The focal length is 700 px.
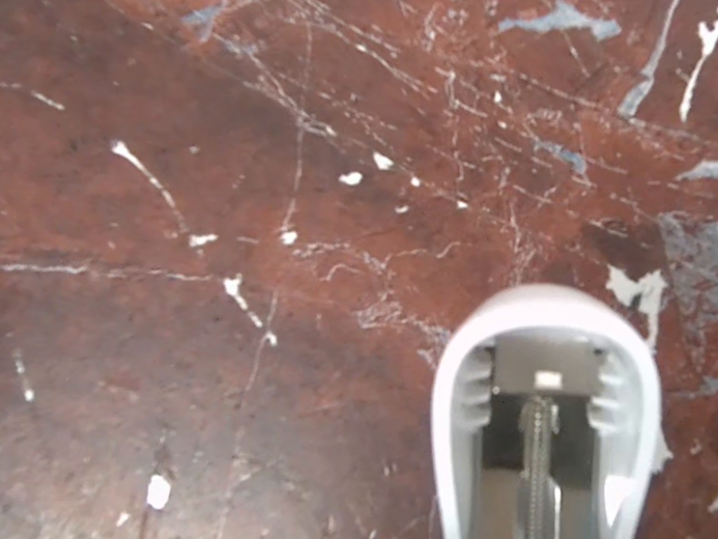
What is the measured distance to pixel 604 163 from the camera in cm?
12.0

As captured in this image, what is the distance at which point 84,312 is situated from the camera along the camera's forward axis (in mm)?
134

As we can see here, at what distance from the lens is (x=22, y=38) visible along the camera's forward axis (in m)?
0.140

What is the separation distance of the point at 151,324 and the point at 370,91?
0.174ft

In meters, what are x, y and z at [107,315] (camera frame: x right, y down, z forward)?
(-0.040, 0.007, 0.134)

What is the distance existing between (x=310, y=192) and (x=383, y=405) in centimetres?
3.7

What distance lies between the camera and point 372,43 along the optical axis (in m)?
0.129

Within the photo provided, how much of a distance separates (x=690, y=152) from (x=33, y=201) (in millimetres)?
116

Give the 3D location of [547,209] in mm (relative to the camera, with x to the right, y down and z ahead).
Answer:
(34, -10, 121)

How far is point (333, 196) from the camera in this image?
5.04 inches

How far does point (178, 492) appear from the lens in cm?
12.9

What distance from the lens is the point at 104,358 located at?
0.133m

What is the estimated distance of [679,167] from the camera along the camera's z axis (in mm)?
117

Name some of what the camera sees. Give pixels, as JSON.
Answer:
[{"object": "white plastic stapler shell", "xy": [545, 401]}]
